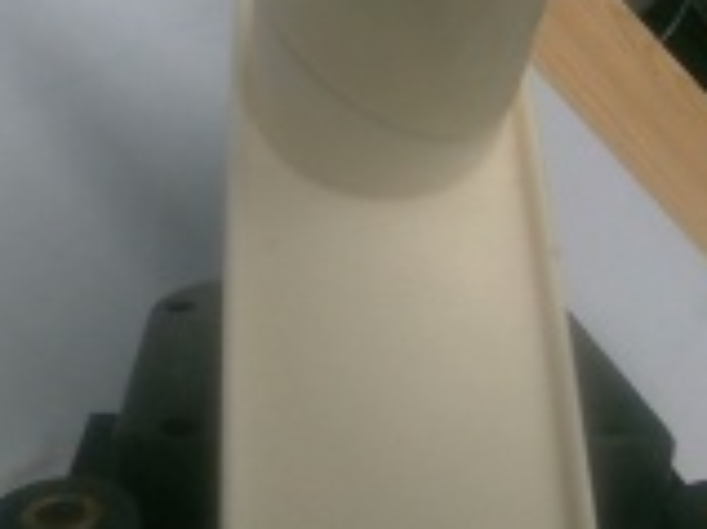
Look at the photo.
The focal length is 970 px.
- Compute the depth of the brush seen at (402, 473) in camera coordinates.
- I'd estimate 7.7 centimeters.
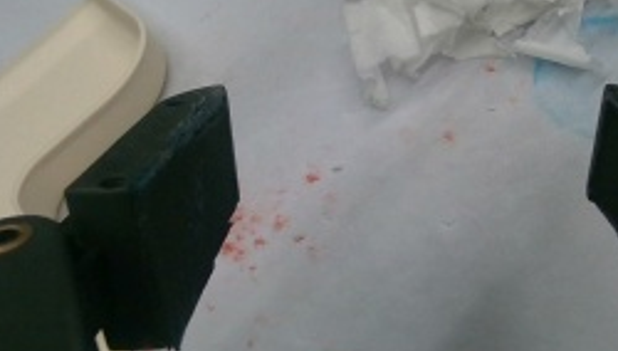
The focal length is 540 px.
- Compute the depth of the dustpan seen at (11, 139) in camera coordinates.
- I'd estimate 23.9 centimeters.
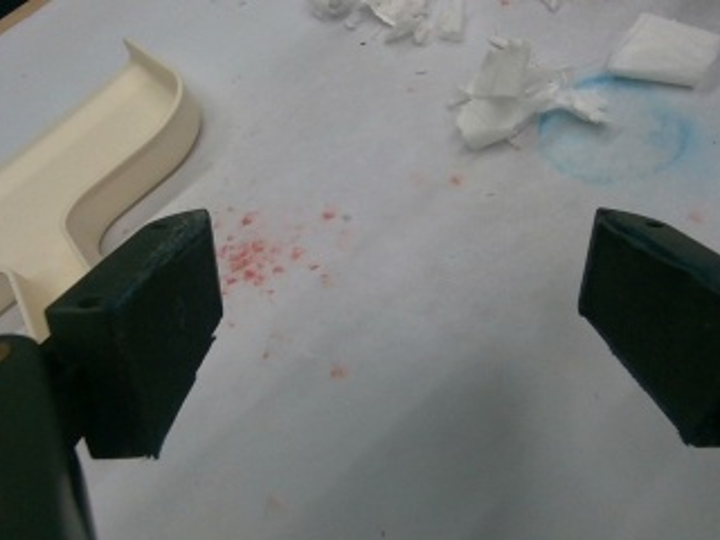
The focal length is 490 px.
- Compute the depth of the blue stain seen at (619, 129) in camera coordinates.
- I'd estimate 15.5 centimeters.
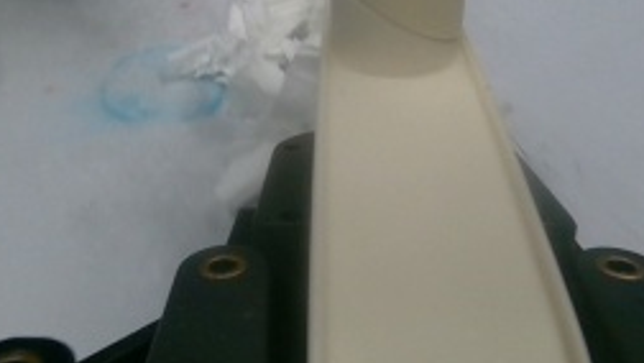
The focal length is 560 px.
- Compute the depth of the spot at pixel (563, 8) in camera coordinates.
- I'd estimate 26.2 centimeters.
